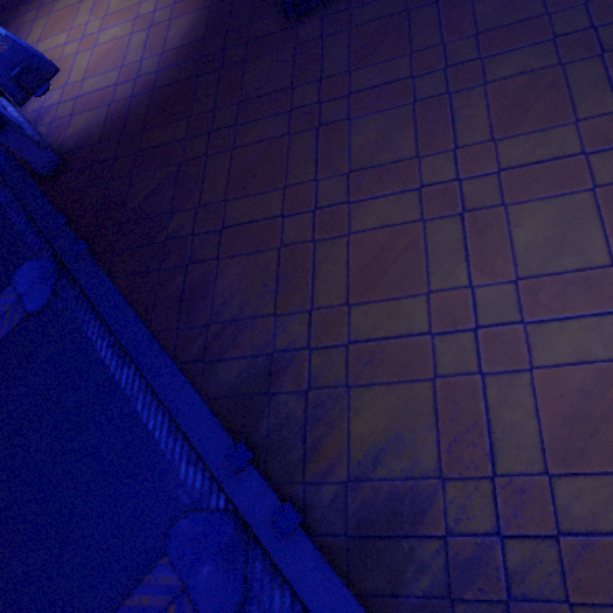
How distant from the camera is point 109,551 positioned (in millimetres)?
6014

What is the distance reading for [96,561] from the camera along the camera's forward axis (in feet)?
19.8

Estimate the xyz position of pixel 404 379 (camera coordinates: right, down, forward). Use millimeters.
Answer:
(970, 690, 5147)

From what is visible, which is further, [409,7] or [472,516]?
[409,7]

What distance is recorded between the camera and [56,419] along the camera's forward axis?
704 centimetres

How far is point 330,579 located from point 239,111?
611cm

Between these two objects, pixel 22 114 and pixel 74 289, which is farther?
pixel 22 114

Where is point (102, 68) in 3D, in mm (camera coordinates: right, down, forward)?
(-3737, -4449, 9764)

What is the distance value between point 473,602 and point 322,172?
4760 millimetres

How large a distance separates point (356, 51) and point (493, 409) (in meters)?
5.25

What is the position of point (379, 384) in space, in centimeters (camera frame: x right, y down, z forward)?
(74, 75, 524)

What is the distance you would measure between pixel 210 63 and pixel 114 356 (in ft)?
16.0

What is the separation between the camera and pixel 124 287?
728 centimetres

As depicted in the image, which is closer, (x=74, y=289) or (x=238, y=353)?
(x=238, y=353)

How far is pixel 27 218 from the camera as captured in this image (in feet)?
29.6

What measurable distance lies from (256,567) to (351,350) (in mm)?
2190

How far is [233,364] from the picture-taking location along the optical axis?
607 centimetres

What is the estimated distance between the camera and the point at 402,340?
17.4 ft

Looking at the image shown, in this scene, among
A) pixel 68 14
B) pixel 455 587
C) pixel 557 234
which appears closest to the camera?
pixel 455 587

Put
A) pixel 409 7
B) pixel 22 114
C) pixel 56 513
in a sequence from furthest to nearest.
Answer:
pixel 22 114 → pixel 409 7 → pixel 56 513

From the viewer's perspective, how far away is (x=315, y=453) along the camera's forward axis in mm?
5280

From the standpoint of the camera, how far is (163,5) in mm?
9787

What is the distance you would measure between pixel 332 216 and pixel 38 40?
9.08 meters
